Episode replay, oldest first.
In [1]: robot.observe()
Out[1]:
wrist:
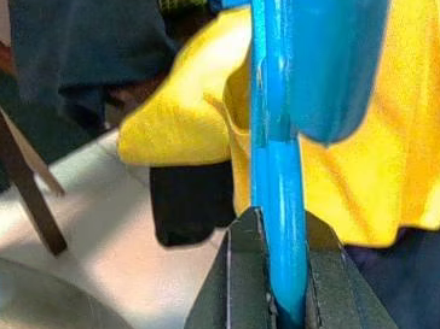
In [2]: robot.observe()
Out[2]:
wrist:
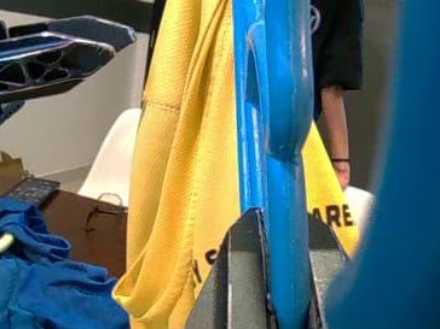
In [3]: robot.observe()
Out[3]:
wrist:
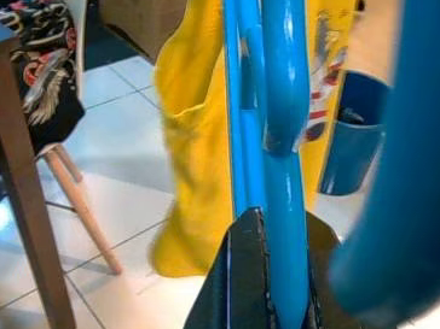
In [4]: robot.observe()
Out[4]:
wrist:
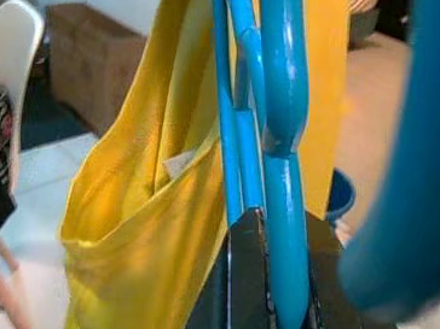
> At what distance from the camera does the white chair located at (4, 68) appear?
Approximately 86.8 cm.
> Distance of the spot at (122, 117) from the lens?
Approximately 21.4 cm.
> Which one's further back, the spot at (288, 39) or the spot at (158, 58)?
The spot at (158, 58).
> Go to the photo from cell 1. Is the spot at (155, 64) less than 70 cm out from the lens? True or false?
True.
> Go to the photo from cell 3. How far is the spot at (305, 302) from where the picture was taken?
Approximately 7.3 cm.
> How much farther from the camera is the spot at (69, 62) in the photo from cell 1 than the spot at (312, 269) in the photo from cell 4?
40.8 cm.
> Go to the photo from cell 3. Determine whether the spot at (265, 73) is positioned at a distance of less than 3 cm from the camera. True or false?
False.
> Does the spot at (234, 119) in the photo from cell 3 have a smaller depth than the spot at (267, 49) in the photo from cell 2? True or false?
False.
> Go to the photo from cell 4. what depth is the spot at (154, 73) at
Approximately 20.3 cm.
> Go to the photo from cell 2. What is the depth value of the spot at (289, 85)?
Approximately 6.8 cm.
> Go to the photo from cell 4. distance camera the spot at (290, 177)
Approximately 7.8 cm.
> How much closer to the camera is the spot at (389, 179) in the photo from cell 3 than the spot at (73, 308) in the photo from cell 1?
45.9 cm.
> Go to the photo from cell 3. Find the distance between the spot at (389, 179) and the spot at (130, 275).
Approximately 116.5 cm.
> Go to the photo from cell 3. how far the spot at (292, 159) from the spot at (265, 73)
Approximately 1.5 cm.
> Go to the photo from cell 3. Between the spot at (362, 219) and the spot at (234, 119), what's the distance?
Approximately 7.6 cm.
